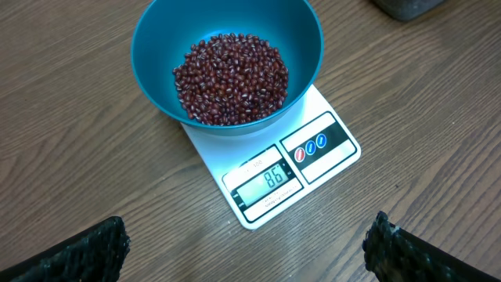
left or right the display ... right
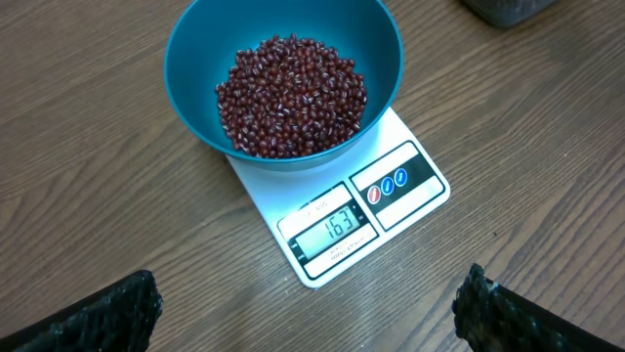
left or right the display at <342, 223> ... right
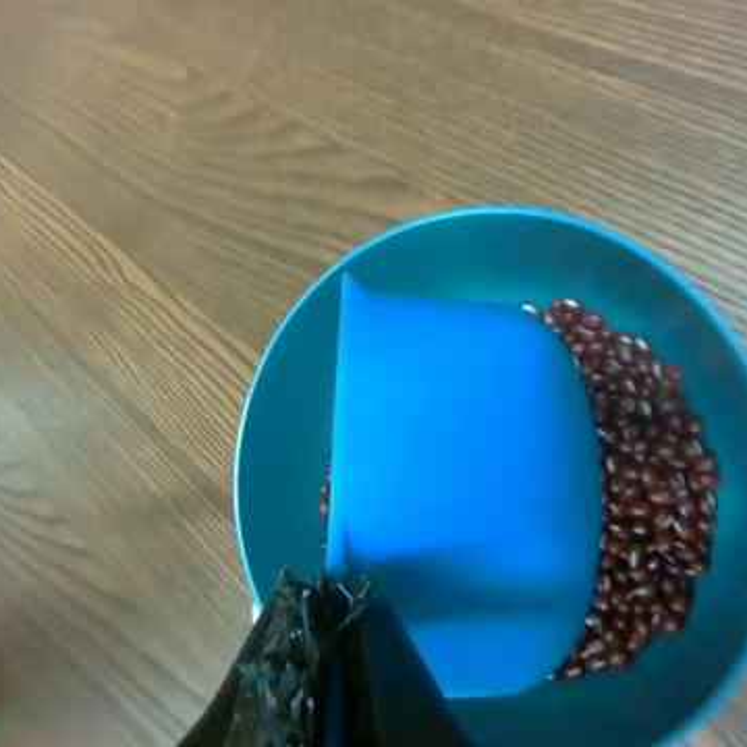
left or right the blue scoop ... right
